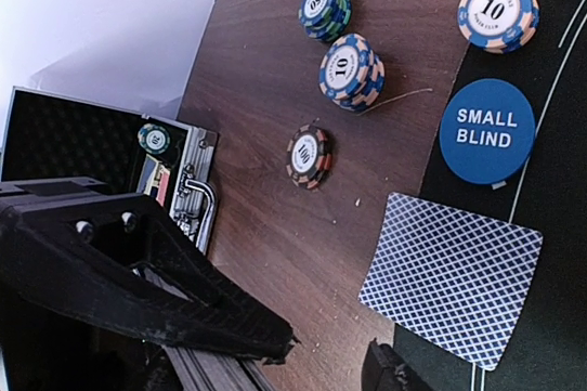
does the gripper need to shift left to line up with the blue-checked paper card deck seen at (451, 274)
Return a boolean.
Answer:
False
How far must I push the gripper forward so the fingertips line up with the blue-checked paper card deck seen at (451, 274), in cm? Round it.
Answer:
6 centimeters.
